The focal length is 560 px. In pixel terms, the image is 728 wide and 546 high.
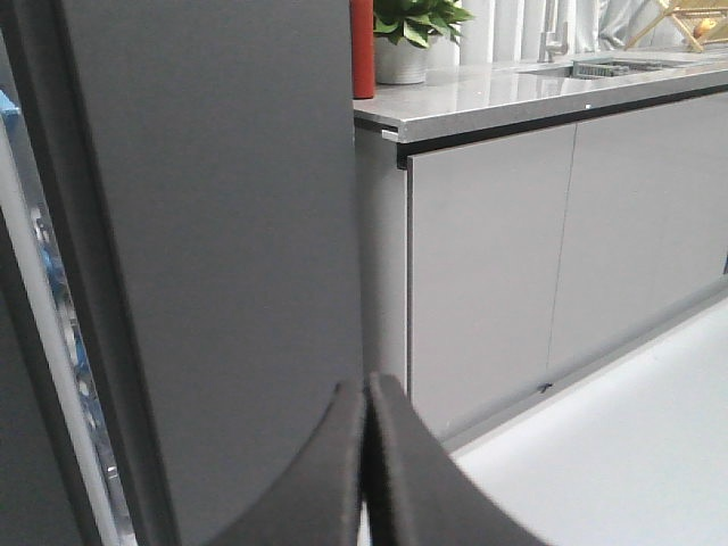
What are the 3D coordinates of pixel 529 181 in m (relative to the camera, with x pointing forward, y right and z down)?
(1.250, 0.360, -0.179)

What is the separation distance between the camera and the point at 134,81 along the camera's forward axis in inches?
23.98

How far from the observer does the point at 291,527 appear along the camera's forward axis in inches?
2.56

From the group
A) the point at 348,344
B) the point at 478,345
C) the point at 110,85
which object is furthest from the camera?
the point at 478,345

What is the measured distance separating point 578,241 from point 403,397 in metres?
1.455

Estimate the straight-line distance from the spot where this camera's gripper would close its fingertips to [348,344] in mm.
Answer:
870

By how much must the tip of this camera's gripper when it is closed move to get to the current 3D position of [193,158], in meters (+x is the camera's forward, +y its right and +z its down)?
(0.562, -0.213, -0.156)

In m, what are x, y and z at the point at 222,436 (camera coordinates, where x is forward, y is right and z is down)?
(0.829, -0.217, 0.259)

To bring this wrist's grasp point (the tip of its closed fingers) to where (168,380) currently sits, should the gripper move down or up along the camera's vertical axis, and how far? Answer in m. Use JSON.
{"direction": "down", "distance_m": 0.125}

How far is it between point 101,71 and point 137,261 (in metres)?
0.213

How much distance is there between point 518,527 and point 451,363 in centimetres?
122.4

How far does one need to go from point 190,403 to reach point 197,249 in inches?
8.65

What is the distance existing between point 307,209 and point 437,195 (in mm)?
332

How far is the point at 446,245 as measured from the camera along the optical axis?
1.126m

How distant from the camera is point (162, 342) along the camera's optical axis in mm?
713

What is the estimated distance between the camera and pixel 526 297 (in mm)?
1389

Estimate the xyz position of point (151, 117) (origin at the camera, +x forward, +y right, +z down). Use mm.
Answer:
(633, -245, -162)

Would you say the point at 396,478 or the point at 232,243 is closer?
the point at 396,478

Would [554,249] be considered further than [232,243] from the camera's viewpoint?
Yes

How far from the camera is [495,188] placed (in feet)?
3.875

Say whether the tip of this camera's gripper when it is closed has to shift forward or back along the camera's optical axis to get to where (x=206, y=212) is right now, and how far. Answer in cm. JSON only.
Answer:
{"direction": "forward", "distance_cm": 58.9}

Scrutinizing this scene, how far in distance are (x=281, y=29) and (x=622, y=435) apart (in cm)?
123.2

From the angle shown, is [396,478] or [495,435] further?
[495,435]

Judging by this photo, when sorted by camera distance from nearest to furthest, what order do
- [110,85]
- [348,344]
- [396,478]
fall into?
[396,478] → [110,85] → [348,344]

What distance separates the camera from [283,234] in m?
0.802

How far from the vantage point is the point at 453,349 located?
1254mm

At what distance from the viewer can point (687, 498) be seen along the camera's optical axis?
3.940 feet
